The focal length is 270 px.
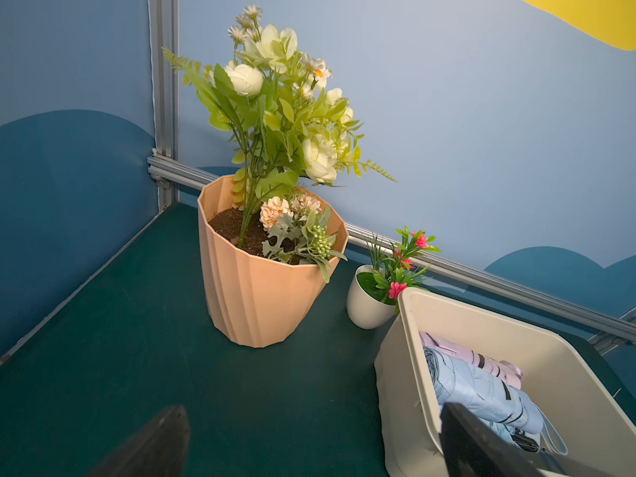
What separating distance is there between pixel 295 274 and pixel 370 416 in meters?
0.23

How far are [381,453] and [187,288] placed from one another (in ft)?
1.16

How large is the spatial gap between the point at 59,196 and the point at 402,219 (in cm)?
58.2

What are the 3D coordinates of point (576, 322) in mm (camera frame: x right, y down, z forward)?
(620, 189, 642)

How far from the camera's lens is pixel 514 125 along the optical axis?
1.578 feet

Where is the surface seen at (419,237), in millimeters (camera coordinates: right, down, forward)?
(146, 0, 388)

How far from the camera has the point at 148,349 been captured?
1.080ft

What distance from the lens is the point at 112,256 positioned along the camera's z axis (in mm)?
470

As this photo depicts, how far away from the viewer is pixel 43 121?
0.31 metres

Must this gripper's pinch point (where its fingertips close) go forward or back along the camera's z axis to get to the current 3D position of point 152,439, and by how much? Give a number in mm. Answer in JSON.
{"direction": "back", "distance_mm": 19}

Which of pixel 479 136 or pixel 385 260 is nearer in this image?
pixel 385 260

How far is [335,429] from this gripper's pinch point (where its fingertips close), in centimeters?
29.6

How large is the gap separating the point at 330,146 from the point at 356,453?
0.34 m

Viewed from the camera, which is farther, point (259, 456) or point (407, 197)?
point (407, 197)

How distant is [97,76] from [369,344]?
54.0cm

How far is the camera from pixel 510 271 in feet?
2.08

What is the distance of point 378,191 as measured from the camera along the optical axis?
0.57 metres

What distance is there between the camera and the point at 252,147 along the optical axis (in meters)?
0.31

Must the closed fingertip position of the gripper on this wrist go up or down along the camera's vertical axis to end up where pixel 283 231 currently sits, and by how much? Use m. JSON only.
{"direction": "up", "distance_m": 0.063}

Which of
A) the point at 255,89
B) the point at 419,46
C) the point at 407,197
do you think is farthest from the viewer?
the point at 407,197

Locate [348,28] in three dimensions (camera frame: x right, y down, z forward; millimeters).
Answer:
(46, -301, 434)

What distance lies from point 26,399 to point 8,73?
0.31 metres

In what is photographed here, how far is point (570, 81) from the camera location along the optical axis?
444 mm

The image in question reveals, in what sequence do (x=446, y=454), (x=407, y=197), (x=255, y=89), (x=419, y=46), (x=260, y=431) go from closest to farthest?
(x=446, y=454)
(x=255, y=89)
(x=260, y=431)
(x=419, y=46)
(x=407, y=197)

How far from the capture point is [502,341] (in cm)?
41.5

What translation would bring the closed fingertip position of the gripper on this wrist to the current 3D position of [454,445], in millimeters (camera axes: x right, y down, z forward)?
(46, 5, -9)

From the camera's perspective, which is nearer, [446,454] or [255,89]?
[446,454]
